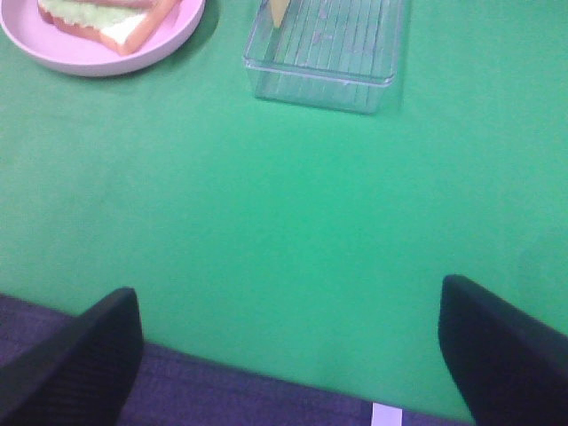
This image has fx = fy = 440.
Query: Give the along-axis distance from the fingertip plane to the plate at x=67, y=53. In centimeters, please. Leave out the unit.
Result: 37.4
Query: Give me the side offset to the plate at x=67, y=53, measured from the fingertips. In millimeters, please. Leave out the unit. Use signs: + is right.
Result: -209
